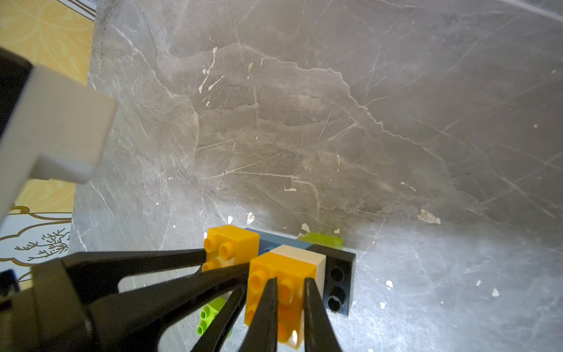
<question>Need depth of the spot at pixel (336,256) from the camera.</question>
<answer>~11.8 cm.</answer>
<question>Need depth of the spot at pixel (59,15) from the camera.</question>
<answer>~40.2 cm.</answer>
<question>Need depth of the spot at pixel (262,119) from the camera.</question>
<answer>~19.8 cm.</answer>
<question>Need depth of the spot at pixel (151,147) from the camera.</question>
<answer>~26.7 cm.</answer>
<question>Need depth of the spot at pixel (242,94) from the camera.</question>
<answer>~20.9 cm.</answer>
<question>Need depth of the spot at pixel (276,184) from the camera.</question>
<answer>~18.8 cm.</answer>
